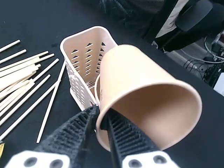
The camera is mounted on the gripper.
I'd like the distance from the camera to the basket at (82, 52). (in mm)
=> about 242mm
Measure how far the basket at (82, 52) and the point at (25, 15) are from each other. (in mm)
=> about 244mm
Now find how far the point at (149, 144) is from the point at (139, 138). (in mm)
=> about 6mm
